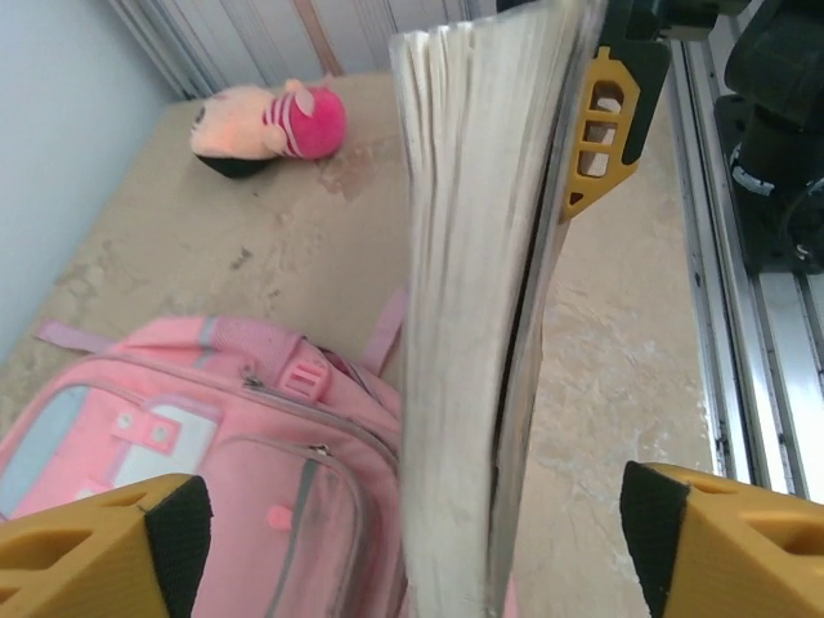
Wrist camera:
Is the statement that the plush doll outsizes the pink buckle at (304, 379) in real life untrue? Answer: no
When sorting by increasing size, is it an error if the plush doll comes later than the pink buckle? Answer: no
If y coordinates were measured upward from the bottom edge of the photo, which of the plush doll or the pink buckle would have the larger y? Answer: the plush doll
